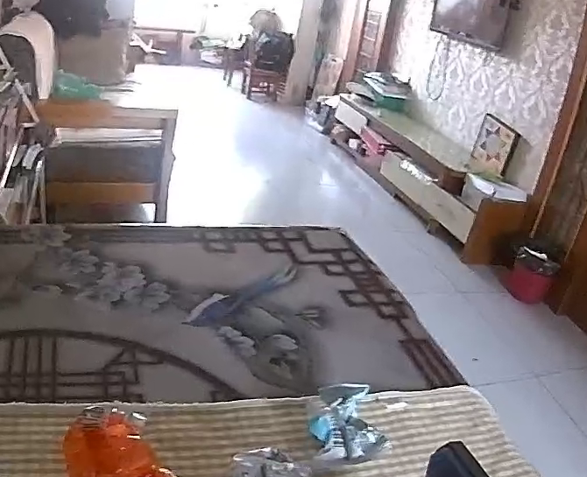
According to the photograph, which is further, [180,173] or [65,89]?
[180,173]

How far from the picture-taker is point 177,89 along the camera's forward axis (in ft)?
16.103

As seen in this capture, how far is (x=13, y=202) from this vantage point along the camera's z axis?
1.233 meters

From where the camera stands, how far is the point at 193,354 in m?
0.522

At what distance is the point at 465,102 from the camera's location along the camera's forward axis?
3.276 meters

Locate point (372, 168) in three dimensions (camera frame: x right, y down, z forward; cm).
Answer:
(53.8, -47.4, 359.9)

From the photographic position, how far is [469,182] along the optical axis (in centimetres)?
277.4

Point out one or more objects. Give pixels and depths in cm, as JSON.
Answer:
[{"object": "blue-white wrapper", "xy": [343, 424], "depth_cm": 42.6}]

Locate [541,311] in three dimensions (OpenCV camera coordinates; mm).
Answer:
(1227, 321, 2441)

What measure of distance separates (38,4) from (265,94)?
2.658 meters

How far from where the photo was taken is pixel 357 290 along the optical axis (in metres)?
0.708

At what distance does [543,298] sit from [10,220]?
241.1 centimetres

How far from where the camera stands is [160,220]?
220.8 cm

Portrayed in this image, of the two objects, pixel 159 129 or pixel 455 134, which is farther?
pixel 455 134

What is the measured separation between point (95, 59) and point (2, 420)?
306.9 cm

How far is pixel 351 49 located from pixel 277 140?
4.036ft

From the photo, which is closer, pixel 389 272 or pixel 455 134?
pixel 389 272

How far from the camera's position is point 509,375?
6.311 feet
